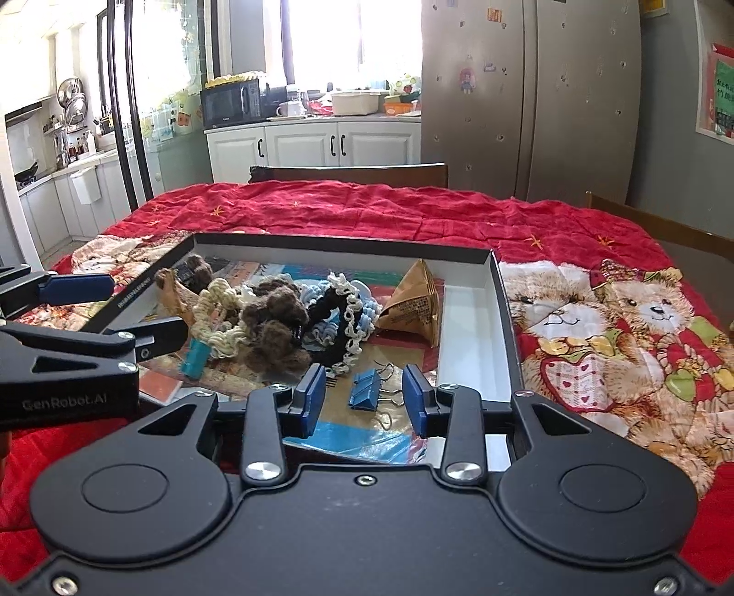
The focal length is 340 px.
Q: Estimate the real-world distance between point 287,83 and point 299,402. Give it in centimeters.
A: 239.4
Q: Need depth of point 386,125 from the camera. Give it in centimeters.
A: 158.1
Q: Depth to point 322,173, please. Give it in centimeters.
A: 75.9
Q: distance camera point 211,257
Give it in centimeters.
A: 35.6
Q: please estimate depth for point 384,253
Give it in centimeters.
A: 31.5
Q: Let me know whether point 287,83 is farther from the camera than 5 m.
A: nope
